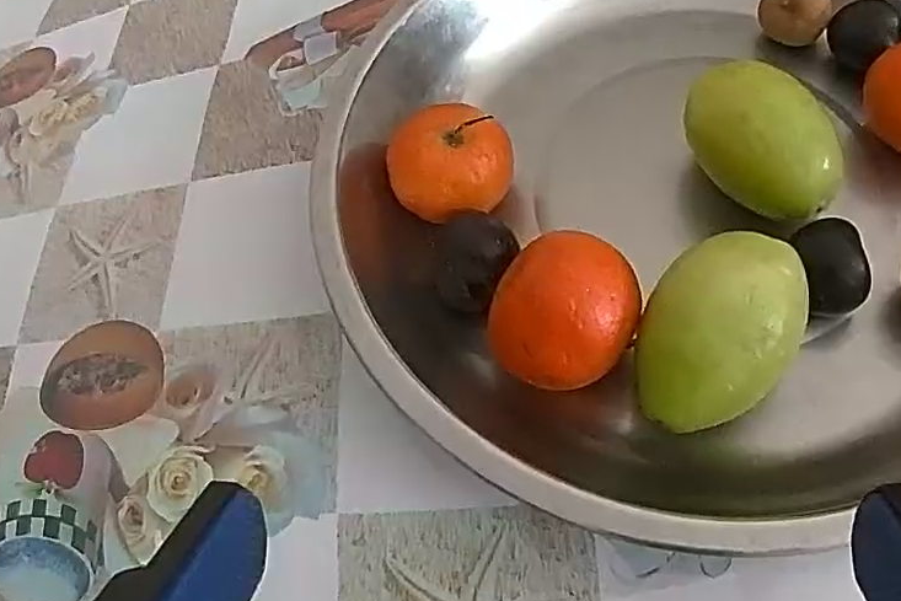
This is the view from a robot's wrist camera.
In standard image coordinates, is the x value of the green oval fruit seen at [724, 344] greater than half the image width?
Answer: yes
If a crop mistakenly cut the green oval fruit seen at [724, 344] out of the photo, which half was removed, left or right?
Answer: right
